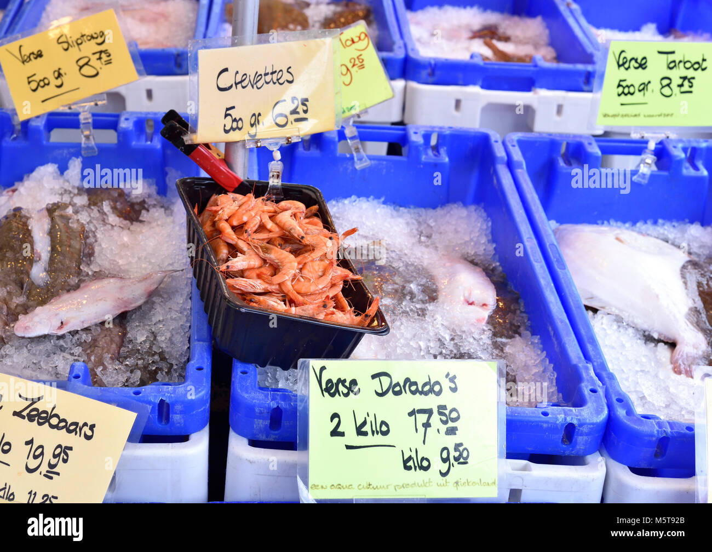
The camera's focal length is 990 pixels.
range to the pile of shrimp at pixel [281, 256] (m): 1.2
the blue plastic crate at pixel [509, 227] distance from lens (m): 1.4
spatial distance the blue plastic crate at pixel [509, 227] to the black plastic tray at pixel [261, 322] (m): 0.5
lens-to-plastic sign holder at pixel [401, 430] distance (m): 1.0
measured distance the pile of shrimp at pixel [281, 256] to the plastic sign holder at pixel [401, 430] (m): 0.3
